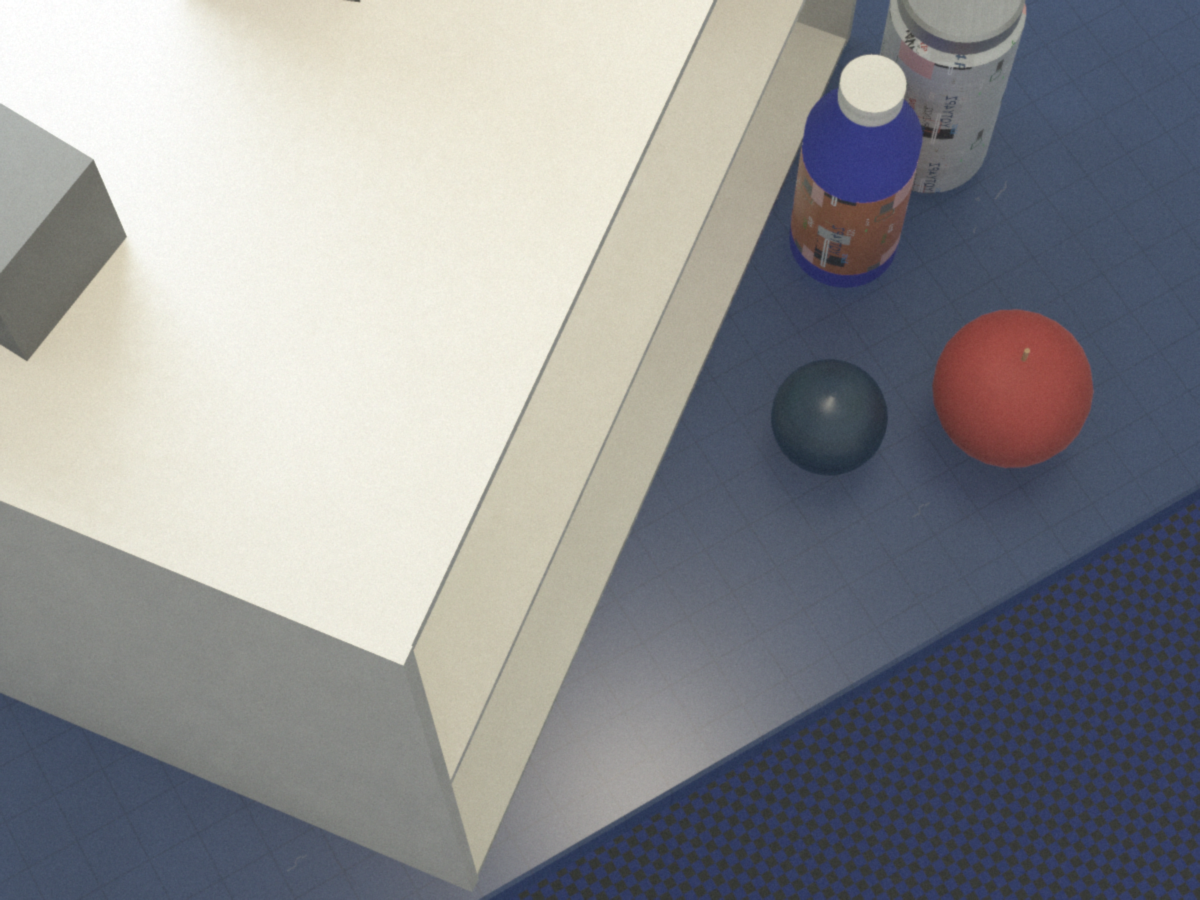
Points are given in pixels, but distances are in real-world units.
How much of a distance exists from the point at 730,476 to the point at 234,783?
0.931 ft

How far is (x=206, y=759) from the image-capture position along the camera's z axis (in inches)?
42.22

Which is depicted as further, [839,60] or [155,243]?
[839,60]

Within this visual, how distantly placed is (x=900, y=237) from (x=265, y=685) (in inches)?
19.30

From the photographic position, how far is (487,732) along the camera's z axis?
3.690 feet

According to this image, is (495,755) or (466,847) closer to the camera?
(466,847)

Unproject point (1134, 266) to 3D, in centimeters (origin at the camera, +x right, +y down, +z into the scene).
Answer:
(27.4, -9.4, 121.9)

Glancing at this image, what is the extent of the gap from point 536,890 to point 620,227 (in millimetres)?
1068

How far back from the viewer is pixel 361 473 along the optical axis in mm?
781

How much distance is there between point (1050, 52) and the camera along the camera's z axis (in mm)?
1265

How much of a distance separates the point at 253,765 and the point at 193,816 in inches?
3.84

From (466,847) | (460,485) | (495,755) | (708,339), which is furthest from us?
(708,339)

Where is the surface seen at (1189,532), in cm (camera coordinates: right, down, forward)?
(51.8, 7.2, 208.9)

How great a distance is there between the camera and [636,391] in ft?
3.90

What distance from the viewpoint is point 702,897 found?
77.78 inches

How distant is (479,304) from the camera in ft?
2.64

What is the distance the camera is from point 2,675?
109.3cm

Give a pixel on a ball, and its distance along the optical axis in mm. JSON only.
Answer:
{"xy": [829, 417], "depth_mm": 1131}
